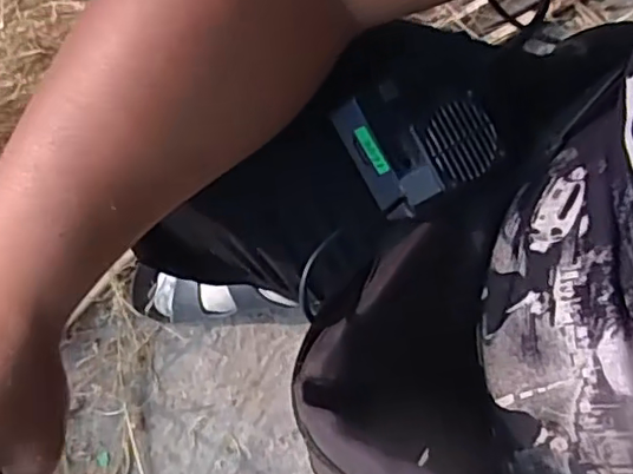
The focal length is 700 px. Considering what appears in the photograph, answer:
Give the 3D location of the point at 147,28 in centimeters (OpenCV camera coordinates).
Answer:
(-6.6, -8.1, 26.7)

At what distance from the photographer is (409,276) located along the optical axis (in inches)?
13.61

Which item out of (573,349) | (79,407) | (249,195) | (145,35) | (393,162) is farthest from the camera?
(79,407)

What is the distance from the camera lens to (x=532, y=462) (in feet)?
1.067

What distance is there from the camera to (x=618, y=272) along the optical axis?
28.1cm

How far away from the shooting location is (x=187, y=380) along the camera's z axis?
75.3 centimetres

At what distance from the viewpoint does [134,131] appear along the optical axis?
279 mm

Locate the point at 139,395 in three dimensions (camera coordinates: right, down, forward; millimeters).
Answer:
(-189, 170, 739)

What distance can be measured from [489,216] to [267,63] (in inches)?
5.60

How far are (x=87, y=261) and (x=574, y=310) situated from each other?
0.209 meters

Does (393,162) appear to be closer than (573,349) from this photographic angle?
No

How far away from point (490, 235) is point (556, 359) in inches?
3.15

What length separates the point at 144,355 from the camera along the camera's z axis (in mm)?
756

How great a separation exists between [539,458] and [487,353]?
0.056 m

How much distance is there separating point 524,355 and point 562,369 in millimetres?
22

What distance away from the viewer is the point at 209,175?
1.044 ft

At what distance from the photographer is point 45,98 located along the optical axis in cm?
28.5

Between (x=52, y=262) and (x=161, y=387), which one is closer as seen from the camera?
(x=52, y=262)

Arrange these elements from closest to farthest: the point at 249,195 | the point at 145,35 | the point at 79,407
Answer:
the point at 145,35, the point at 249,195, the point at 79,407

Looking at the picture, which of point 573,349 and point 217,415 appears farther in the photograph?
point 217,415

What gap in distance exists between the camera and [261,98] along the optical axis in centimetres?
31.2

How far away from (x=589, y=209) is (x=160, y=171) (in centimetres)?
18.4

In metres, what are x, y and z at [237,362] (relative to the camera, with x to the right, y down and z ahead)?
(-0.086, 0.138, 0.761)
